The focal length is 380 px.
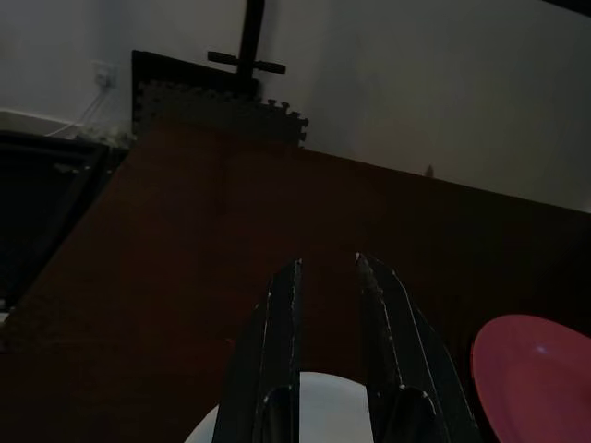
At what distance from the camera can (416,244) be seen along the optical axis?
17.08 inches

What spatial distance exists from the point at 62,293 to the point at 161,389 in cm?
11.3

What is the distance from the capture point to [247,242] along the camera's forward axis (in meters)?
0.37

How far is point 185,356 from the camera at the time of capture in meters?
0.26

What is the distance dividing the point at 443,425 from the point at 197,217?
352 millimetres

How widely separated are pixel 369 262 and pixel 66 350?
0.24 m

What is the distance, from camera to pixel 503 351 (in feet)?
1.10

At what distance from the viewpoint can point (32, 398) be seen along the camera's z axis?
0.712 ft

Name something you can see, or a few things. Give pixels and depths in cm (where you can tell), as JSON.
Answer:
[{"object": "pink plate", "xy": [535, 377], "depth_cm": 32.6}, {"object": "white plate", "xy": [318, 402]}]

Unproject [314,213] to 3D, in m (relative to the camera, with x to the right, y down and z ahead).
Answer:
(0.017, -0.006, 0.438)

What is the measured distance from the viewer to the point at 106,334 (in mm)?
258

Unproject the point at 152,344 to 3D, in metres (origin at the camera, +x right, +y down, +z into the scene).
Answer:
(-0.102, 0.088, 0.259)

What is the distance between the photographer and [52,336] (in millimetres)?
249

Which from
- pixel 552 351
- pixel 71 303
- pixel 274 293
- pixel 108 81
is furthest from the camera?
pixel 108 81

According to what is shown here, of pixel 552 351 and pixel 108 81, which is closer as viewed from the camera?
pixel 552 351

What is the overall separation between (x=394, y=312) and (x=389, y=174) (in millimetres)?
512

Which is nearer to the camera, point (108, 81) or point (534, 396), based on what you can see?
point (534, 396)

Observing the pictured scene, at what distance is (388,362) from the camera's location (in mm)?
73
